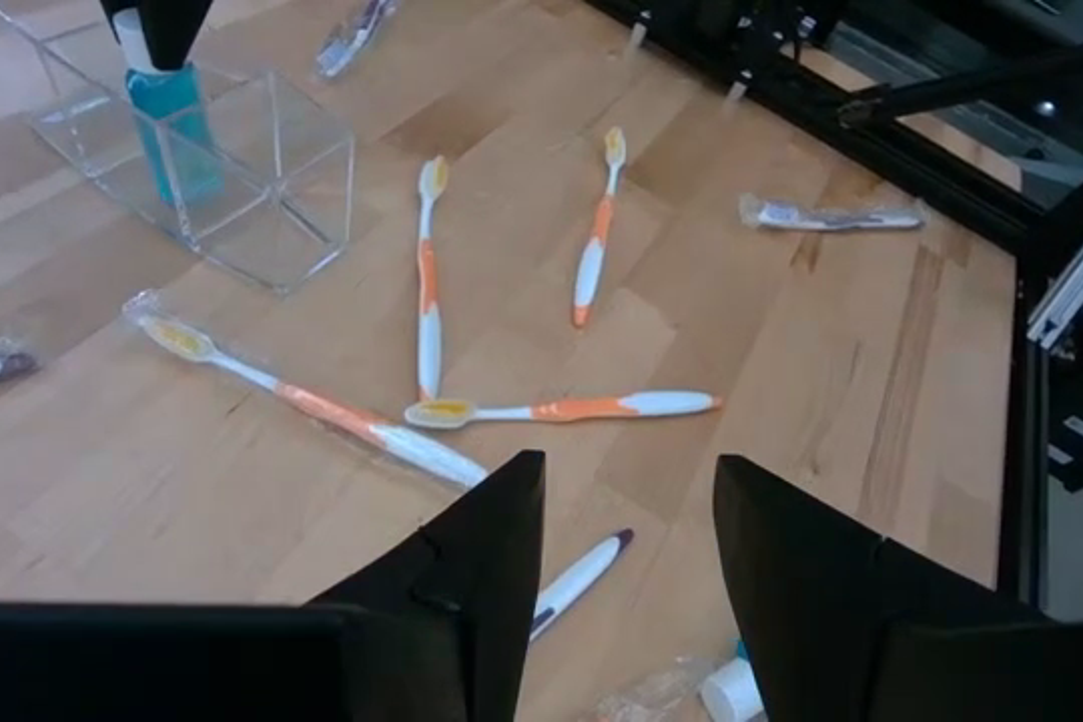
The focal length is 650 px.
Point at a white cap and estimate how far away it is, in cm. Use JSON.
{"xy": [729, 690], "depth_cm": 28.6}
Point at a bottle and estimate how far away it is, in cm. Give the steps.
Location: (163, 89)
Endpoints: (140, 111), (198, 96)
Apparent span = √((198 − 140)² + (111 − 96)²) = 60 px
True span ≈ 2.5 cm
Distance = focal length × true span / apparent span = 650 × 2.5 / 60 = 27.1 cm
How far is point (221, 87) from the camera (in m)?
0.418
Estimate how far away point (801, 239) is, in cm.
51.3
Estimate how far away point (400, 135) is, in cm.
44.1
